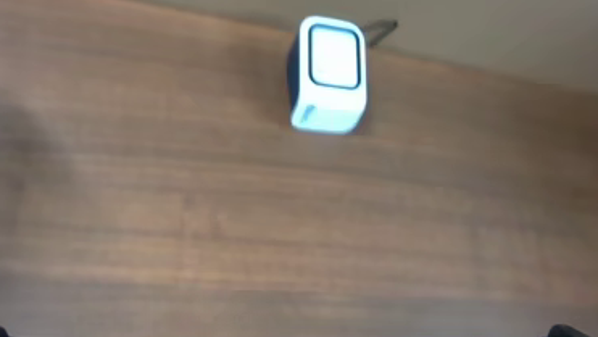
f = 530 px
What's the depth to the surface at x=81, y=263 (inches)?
19.3 in

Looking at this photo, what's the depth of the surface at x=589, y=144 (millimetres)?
851 mm

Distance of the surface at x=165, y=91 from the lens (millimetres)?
622 mm

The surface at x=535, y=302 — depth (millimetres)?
654 mm

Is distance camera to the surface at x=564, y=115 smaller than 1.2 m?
yep

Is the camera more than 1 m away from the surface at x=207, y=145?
nope

